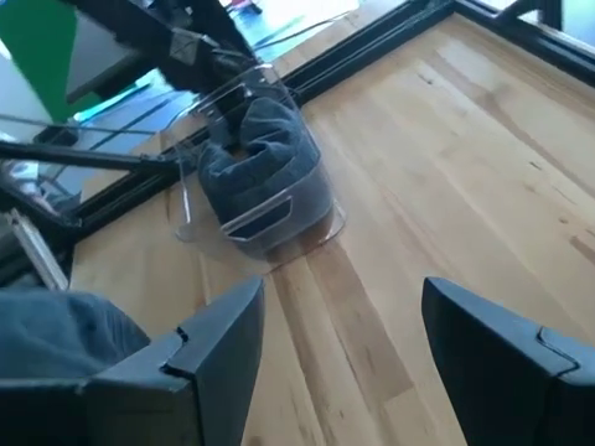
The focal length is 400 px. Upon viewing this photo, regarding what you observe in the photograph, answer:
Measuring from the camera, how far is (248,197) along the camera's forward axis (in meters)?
0.482

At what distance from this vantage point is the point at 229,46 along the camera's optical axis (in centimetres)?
104.0

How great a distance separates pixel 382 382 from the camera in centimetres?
34.6

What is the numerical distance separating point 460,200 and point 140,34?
1.398ft

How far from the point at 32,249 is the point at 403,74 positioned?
0.621m

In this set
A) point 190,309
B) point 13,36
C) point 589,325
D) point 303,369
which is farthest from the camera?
point 13,36

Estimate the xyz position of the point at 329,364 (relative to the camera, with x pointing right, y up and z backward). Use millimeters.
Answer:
(30, -134, -376)

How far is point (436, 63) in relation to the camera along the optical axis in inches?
22.01

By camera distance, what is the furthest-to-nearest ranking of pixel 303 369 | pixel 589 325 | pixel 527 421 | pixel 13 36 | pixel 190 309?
pixel 13 36
pixel 190 309
pixel 303 369
pixel 589 325
pixel 527 421

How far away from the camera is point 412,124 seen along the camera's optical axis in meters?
0.512

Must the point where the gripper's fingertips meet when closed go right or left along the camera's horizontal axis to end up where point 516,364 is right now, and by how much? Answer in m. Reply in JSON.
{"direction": "right", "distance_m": 0.022}

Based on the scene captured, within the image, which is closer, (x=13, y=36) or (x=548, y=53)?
(x=548, y=53)

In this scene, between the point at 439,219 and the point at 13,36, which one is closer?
the point at 439,219

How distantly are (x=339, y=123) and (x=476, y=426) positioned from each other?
53.4cm

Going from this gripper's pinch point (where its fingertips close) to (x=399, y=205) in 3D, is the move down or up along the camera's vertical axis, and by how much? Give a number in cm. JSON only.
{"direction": "up", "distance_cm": 3.9}

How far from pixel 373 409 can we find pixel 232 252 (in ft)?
0.868

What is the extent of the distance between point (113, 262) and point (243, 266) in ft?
0.824

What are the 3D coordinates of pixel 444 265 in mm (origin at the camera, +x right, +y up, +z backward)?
(142, -41, -382)

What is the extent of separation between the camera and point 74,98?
3.198 feet

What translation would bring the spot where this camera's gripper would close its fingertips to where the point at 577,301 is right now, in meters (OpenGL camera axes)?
(0.212, -0.045, -0.205)

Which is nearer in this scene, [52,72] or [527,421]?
[527,421]

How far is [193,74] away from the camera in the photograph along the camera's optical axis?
1.821 ft

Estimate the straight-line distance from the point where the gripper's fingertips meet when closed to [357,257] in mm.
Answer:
328

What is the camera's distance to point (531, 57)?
1.595 ft

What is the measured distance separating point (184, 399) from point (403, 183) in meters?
0.436

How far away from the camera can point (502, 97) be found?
0.471 metres

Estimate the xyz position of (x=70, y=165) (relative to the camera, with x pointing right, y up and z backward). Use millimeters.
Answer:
(-336, 85, -602)
